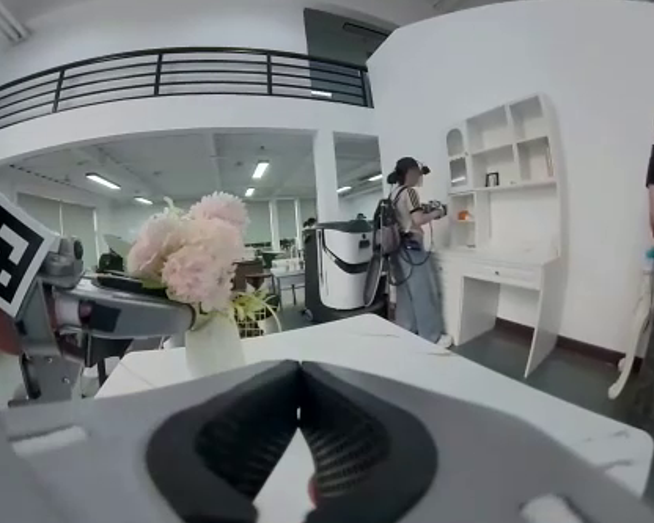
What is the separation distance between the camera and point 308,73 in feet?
10.057

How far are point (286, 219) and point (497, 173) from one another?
5964 mm

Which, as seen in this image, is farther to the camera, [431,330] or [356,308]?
[356,308]

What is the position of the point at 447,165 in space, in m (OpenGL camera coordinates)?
(1.194, 0.918, -2.121)

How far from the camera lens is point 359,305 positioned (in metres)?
2.308

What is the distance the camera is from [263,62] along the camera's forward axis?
270.8 centimetres

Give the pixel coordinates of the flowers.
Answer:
(197, 256)

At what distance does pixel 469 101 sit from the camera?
192.4cm

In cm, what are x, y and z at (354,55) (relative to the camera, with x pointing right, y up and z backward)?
(77.7, 487.2, -452.9)

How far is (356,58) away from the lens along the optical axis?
4.556 metres

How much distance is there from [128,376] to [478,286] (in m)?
2.273

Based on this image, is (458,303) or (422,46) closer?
(458,303)

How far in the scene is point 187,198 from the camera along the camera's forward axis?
5896mm

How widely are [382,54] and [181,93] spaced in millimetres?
2967

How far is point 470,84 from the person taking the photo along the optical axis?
184.8 centimetres

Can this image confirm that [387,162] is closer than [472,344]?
No

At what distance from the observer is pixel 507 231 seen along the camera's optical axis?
191.7 cm

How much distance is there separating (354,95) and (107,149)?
4.066 meters
